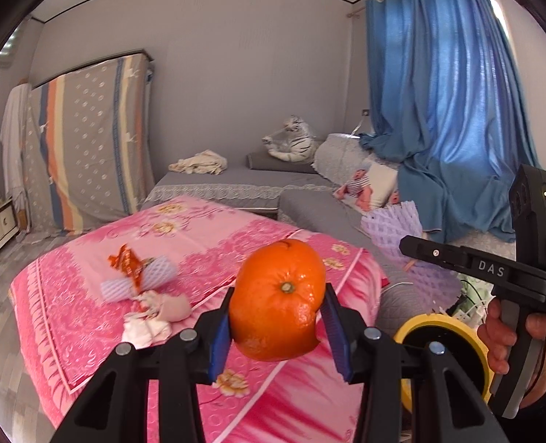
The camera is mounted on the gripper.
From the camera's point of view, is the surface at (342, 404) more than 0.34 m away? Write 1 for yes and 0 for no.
0
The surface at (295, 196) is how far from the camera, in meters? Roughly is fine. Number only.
1.48
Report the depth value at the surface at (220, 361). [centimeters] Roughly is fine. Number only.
7
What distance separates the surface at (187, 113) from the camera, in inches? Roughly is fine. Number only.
81
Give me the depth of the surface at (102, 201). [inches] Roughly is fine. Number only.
66
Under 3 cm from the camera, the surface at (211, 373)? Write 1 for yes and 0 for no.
0
